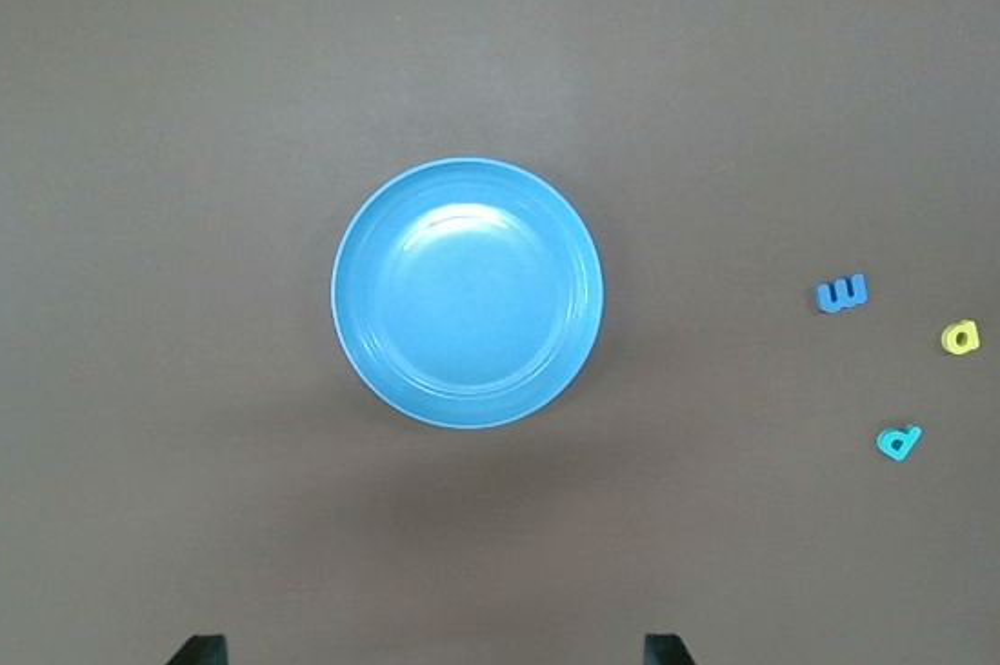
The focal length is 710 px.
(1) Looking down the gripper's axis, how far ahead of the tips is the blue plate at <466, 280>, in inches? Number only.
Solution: 14.8
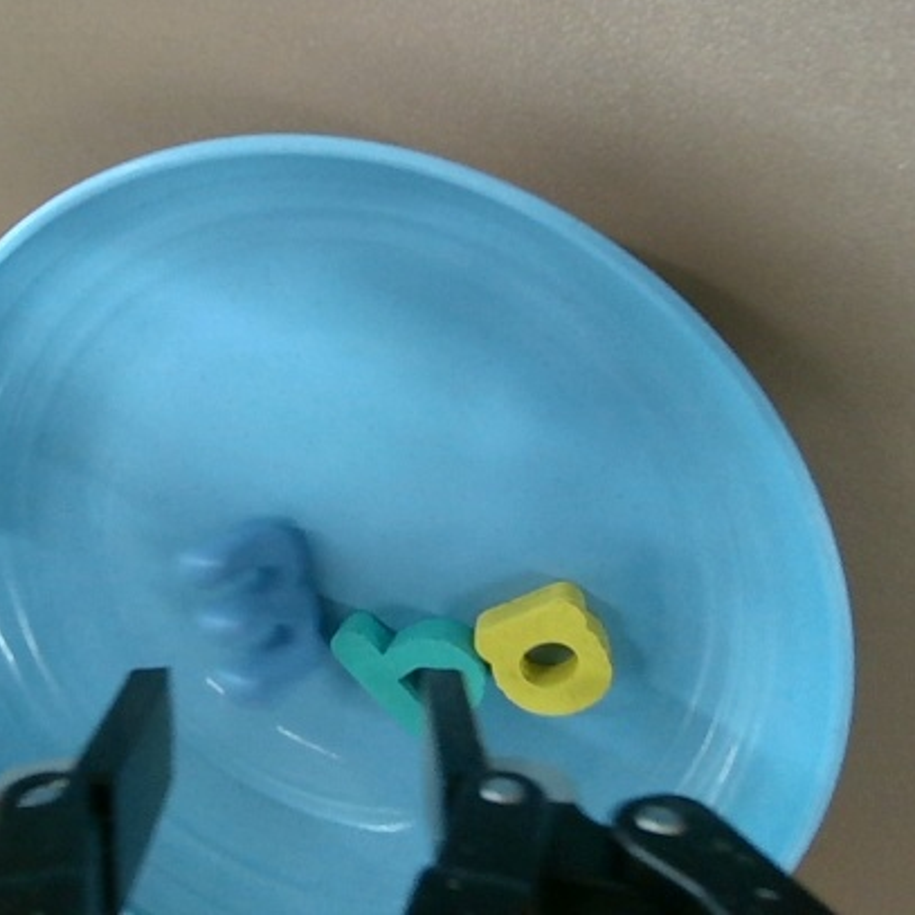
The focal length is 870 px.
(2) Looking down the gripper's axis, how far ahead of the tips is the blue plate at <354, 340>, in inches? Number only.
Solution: 0.6
